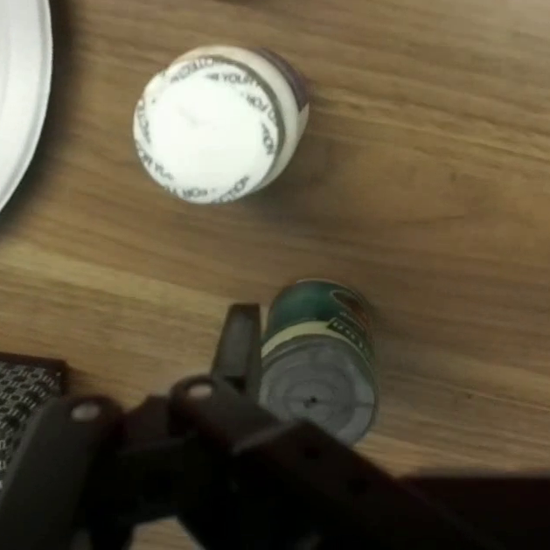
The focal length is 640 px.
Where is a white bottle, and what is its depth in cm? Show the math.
Position in the image: (223, 109)
Edge pixels: (135, 116), (302, 133)
Size in pixels = √((302 - 135)² + (133 - 116)²) = 168 px
Physical size ≈ 4.9 cm
Distance = focal length · physical size / size in pixels = 640 · 4.9 / 168 = 18.7 cm
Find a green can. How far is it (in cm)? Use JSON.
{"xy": [316, 354], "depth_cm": 21.1}
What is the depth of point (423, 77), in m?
0.24
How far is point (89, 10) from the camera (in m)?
0.24
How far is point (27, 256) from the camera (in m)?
0.28
